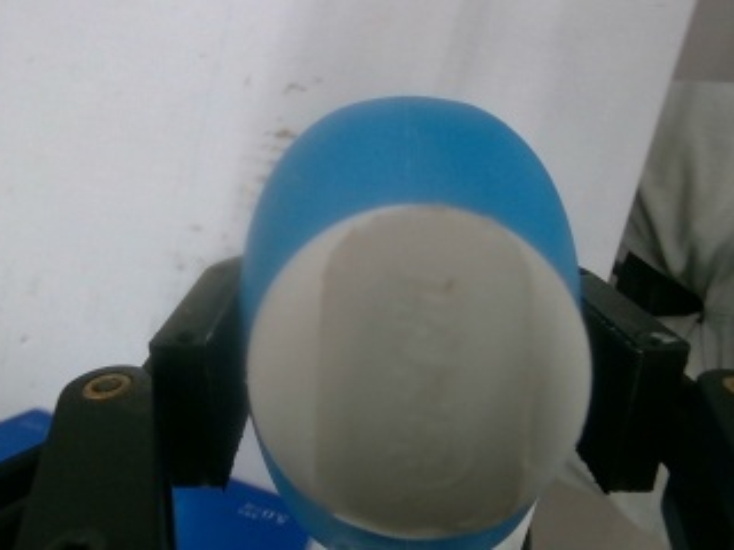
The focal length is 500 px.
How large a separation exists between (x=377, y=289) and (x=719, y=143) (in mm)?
497

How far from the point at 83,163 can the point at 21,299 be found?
12.0 centimetres

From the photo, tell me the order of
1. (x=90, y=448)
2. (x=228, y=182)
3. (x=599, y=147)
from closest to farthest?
(x=90, y=448) < (x=599, y=147) < (x=228, y=182)

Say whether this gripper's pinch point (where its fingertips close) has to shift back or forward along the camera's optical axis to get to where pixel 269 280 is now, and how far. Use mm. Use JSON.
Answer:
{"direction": "back", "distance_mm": 45}

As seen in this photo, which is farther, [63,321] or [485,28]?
[63,321]

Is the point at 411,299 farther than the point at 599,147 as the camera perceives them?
No

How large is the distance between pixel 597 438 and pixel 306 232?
6.0cm

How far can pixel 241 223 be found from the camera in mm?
358

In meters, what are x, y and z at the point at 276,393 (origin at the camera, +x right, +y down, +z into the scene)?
(-0.012, 0.016, 0.067)

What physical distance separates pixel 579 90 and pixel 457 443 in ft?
1.065

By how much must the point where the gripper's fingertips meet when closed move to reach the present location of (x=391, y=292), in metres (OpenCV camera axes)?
(-0.001, -0.005, -0.050)

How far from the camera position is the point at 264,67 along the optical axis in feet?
1.143

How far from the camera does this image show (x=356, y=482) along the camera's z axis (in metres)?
0.067

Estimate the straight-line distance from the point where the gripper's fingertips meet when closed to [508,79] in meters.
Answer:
0.273

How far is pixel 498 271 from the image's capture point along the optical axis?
0.211ft

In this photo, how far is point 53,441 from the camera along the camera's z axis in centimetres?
6.0

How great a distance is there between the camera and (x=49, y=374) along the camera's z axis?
1.253ft

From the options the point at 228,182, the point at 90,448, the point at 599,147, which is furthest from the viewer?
the point at 228,182

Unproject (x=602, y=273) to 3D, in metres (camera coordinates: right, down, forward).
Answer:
(0.154, -0.001, 0.334)

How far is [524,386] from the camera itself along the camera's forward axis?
66 millimetres

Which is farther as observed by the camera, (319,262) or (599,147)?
(599,147)

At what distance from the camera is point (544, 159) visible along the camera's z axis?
0.335m

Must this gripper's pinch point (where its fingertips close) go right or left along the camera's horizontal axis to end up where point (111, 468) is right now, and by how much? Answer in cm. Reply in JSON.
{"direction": "left", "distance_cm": 3.4}

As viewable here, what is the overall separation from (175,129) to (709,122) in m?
0.448

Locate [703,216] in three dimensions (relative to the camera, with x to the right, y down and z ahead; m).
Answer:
(0.299, -0.052, 0.454)

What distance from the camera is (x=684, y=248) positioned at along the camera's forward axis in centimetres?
47.8

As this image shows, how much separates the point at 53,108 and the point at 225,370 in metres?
0.387
